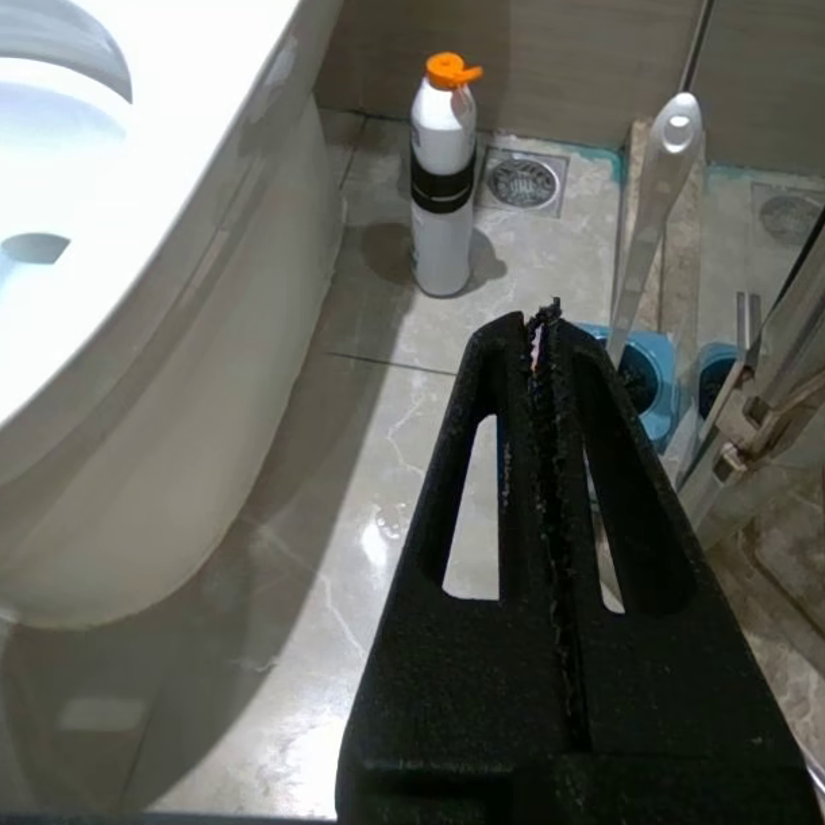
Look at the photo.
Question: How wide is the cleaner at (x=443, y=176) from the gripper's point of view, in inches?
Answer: 2.5 inches

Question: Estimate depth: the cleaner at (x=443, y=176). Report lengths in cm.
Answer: 78.9 centimeters

